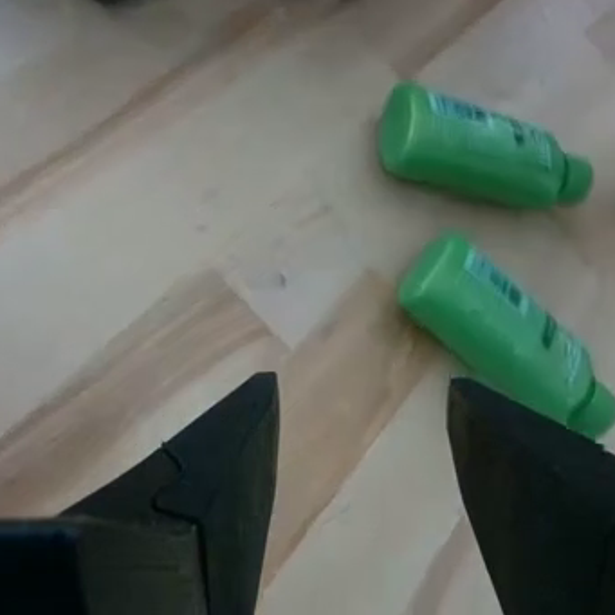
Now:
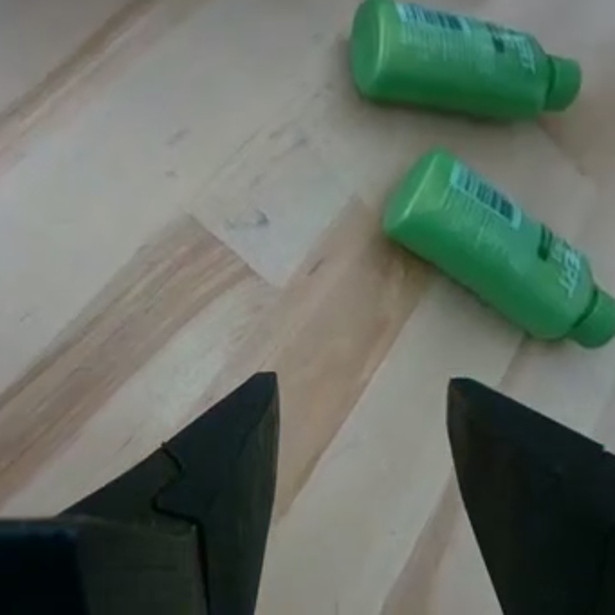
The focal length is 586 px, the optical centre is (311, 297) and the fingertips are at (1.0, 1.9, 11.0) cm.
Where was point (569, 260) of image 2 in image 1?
[570, 350]
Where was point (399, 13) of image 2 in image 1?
[430, 101]
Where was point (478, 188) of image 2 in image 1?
[490, 273]
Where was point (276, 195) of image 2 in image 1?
[296, 259]
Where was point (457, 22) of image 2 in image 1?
[482, 115]
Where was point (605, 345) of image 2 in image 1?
[601, 436]
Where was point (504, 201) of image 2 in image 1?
[513, 287]
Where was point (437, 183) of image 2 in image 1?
[452, 264]
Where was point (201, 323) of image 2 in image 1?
[213, 376]
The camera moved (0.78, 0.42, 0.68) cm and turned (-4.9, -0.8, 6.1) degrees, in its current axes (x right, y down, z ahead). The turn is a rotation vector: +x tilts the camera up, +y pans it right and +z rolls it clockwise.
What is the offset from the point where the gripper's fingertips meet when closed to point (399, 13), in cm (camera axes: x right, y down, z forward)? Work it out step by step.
In image 1: (430, 101)
Lens distortion: small
With the camera's turn undone = (430, 101) rotated by (4.9, 0.8, -6.1) degrees = (418, 30)
Shift in x = 418 − 399 = 19 px
Pixels from centre = 418 − 311 = 107 px
Depth = (focal length × move right − pixels from centre × move ahead) / shift = (586 × 0.78 − 107 × 0.68) / 19 = (457.08 − 72.76) / 19 = 384.32 / 19 = 20.2 cm
Right of the camera = (x − centre x) × depth / focal length = (399 − 311) × 20.2 / 586 = 3.0 cm
Down from the camera = (y − centre y) × depth / focal length = (13 − 297) × 20.2 / 586 = -9.8 cm
From the fingertips = (right, down, depth) − fingertips = (3.0, -9.8, 20.2) − (1.0, 1.9, 11.0) = (2.0, -11.7, 9.2) cm
Would closing now pinch that exact spot? no
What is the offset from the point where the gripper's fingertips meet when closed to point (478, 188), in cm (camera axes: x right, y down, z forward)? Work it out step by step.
In image 1: (490, 273)
Lens distortion: small
With the camera's turn undone = (490, 273) rotated by (4.9, 0.8, -6.1) degrees = (494, 203)
Shift in x = 494 − 478 = 16 px
Pixels from centre = 494 − 311 = 183 px
Depth = (focal length × move right − pixels from centre × move ahead) / shift = (586 × 0.78 − 183 × 0.68) / 16 = (457.08 − 124.44) / 16 = 332.64 / 16 = 20.8 cm
Right of the camera = (x − centre x) × depth / focal length = (478 − 311) × 20.8 / 586 = 5.9 cm
Down from the camera = (y − centre y) × depth / focal length = (188 − 297) × 20.8 / 586 = -3.9 cm
From the fingertips = (right, down, depth) − fingertips = (5.9, -3.9, 20.8) − (1.0, 1.9, 11.0) = (4.9, -5.8, 9.8) cm
Would closing now pinch that exact spot? no
